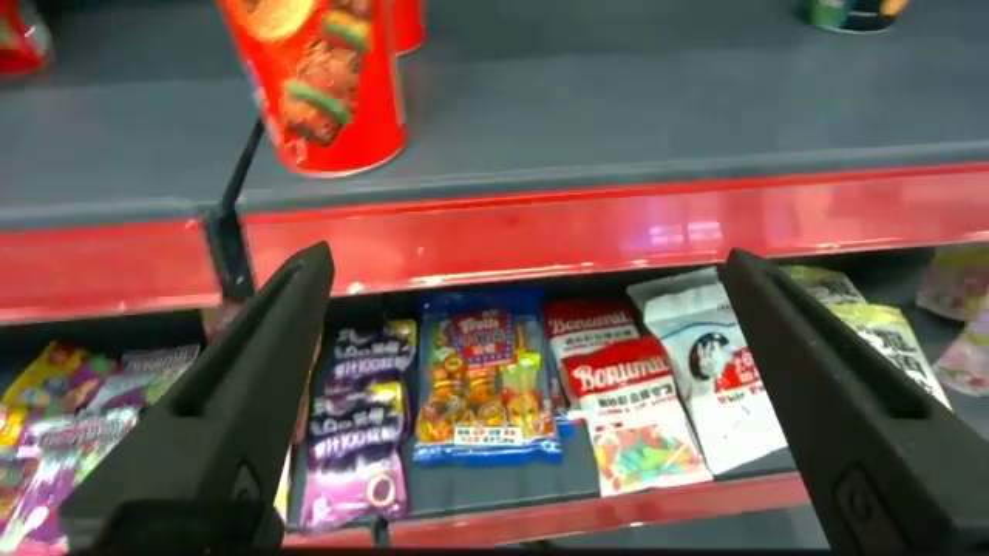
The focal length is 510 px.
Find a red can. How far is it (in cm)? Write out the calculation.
Location: (314, 44)
Edge pixels: (257, 90), (396, 76)
Span in pixels = sqrt((396 - 257)**2 + (90 - 76)**2) = 140 px
Physical span ~ 6.0 cm
Distance = focal length * physical span / span in pixels = 510 * 6.0 / 140 = 21.9 cm
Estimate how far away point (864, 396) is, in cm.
8.4
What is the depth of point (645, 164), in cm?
23.9
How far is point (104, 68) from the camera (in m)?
0.336
